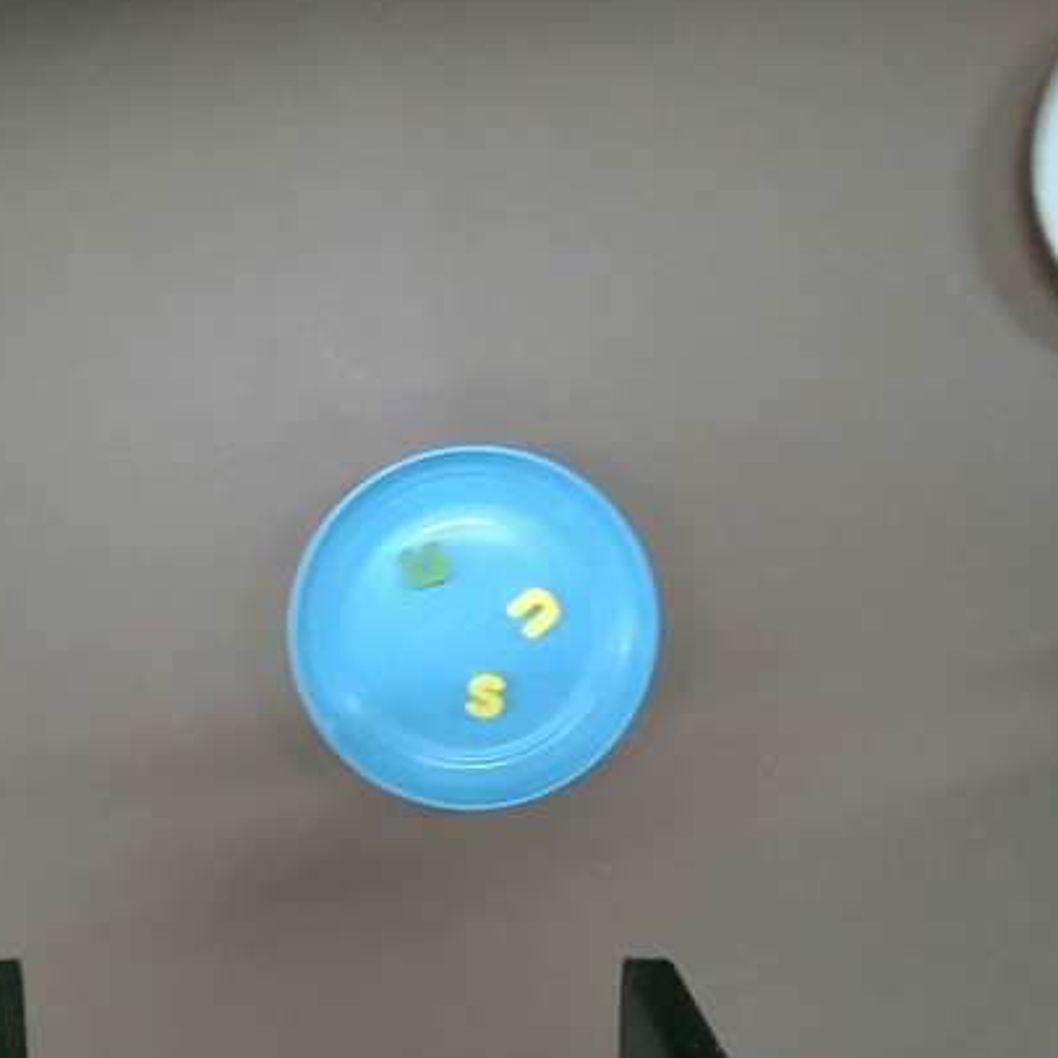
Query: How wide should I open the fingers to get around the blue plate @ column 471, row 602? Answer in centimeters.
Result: approximately 20.0 cm
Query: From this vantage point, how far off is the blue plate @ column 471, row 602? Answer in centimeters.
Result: approximately 56.2 cm
